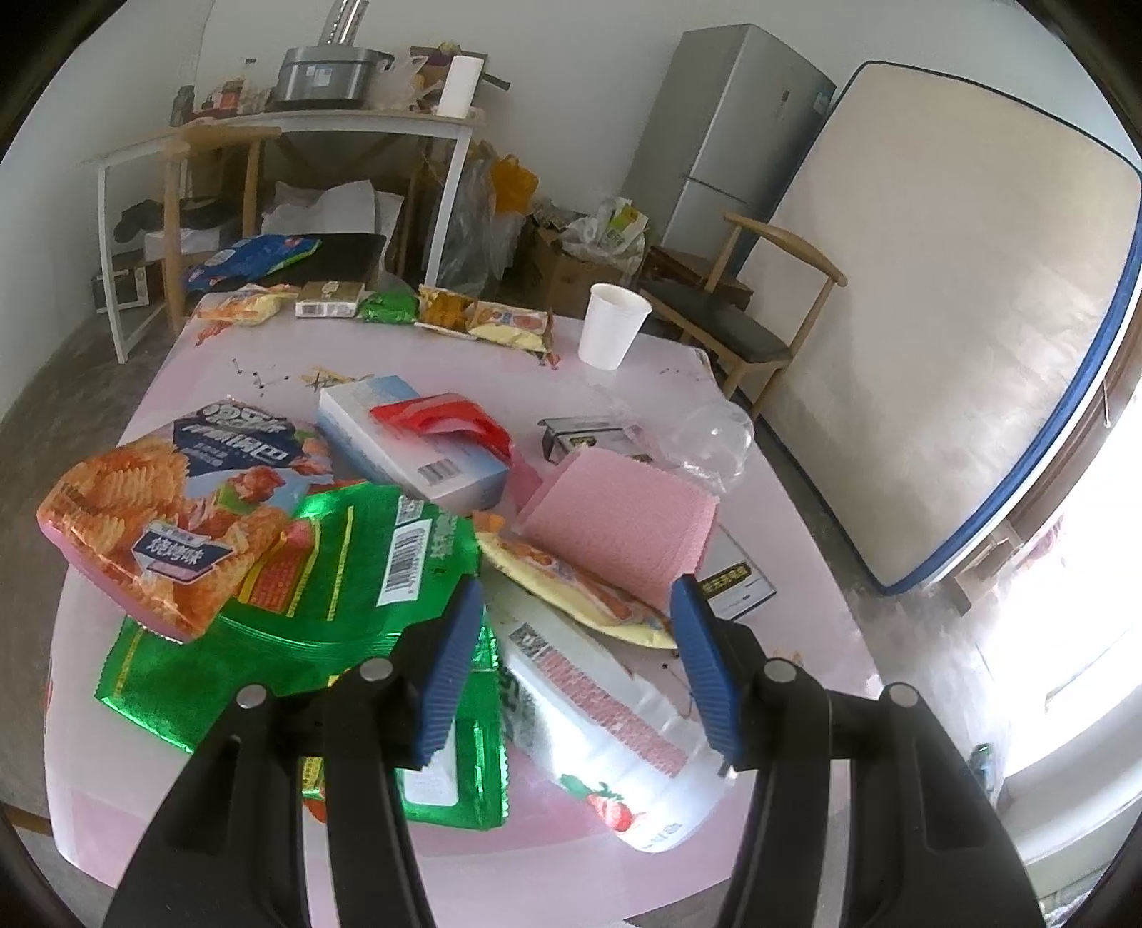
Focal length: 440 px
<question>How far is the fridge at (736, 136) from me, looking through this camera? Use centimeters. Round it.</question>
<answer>Around 131 centimeters.</answer>
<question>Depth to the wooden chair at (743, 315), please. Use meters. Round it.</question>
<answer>1.17 meters from the camera.</answer>
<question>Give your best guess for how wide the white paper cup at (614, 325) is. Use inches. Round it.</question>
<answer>It's about 2 inches across.</answer>
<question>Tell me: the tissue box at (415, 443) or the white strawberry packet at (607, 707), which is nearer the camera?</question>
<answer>That would be the white strawberry packet.</answer>
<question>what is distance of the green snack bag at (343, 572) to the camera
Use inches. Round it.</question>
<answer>8 inches, roughly.</answer>
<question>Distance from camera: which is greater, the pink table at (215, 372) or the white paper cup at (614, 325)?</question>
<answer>The white paper cup is deeper.</answer>
